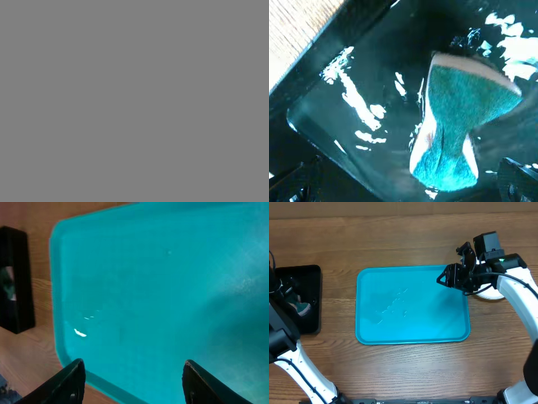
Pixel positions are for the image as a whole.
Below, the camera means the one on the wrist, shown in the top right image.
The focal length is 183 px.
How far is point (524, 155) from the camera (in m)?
0.14
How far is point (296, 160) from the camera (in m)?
0.16
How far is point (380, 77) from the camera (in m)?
0.13
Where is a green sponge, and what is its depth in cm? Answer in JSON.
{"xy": [466, 106], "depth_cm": 10.4}
